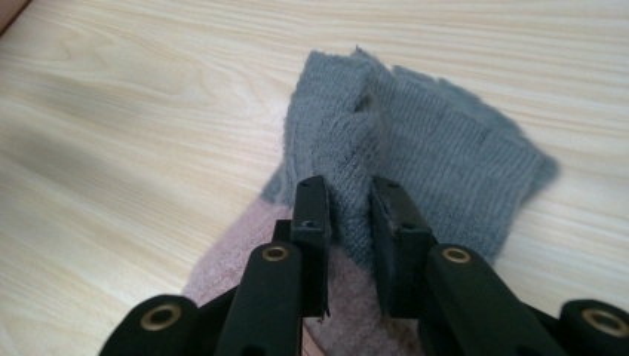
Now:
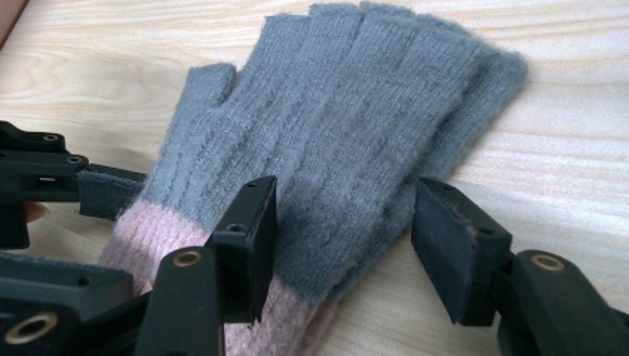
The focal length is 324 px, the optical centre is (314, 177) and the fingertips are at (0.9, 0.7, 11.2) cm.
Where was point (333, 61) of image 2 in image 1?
[425, 131]
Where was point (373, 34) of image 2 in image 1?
[455, 121]
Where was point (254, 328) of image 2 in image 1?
[324, 322]
